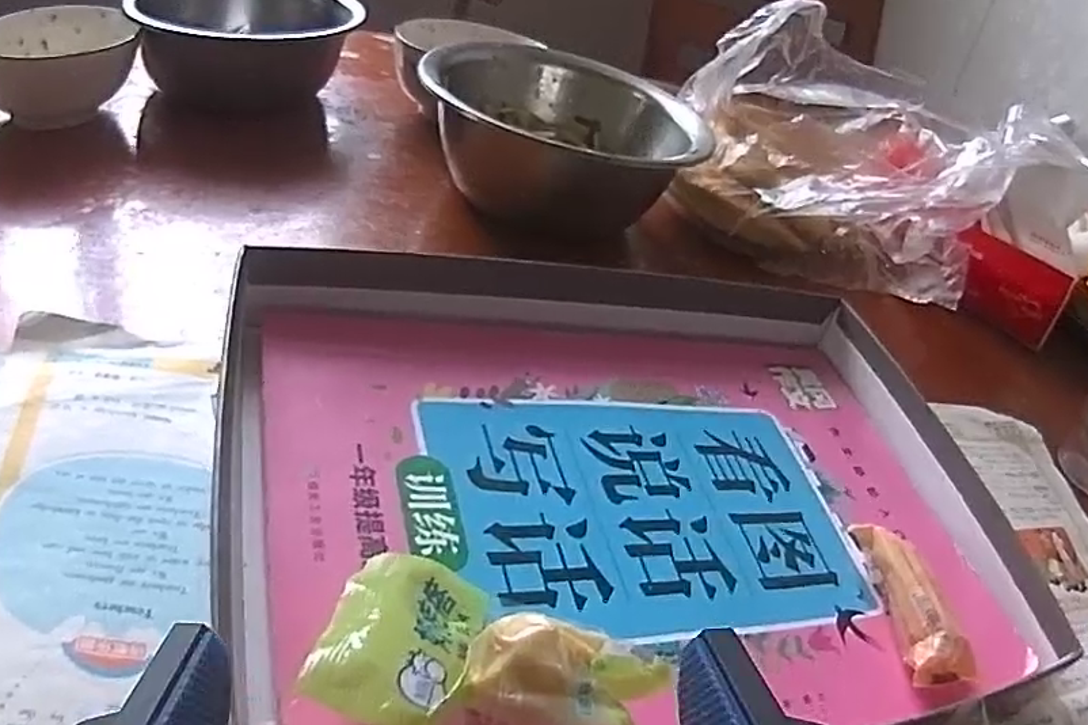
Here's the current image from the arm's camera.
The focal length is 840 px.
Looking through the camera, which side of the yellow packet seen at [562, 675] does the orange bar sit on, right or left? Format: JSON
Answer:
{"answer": "right"}
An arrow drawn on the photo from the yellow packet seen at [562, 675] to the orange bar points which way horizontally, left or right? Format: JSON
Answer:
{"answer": "right"}
